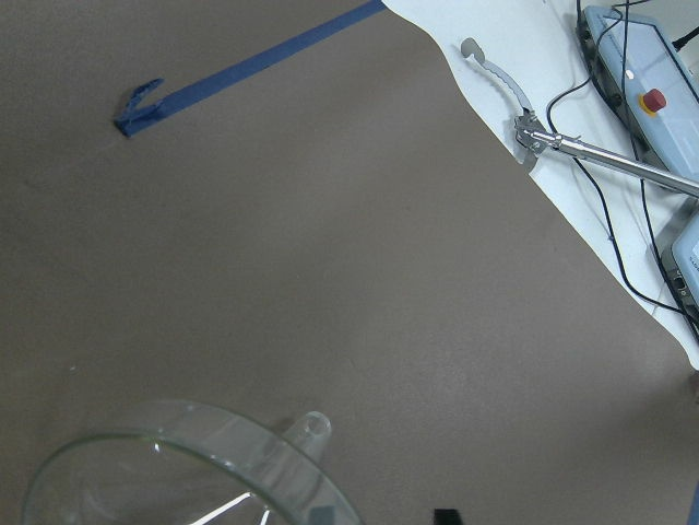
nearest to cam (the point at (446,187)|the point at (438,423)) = The point at (438,423)
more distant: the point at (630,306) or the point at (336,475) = The point at (630,306)
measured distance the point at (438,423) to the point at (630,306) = 196 mm
